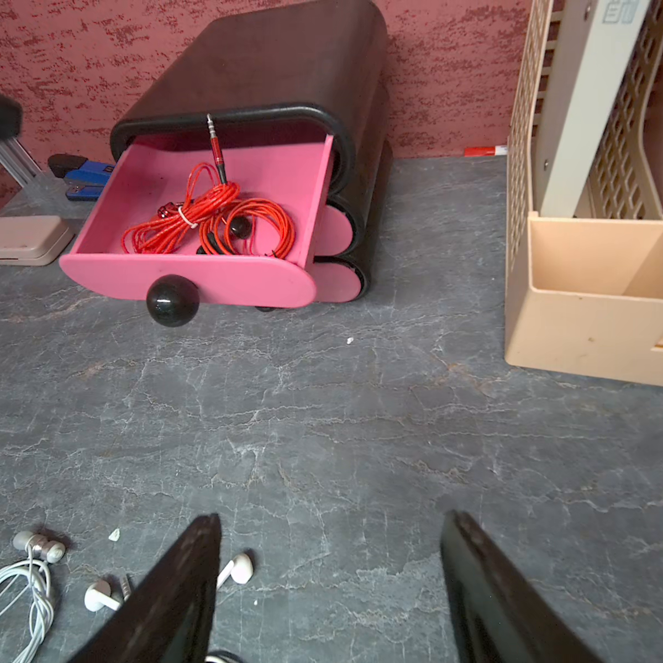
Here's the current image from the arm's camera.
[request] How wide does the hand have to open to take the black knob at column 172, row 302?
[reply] 30 millimetres
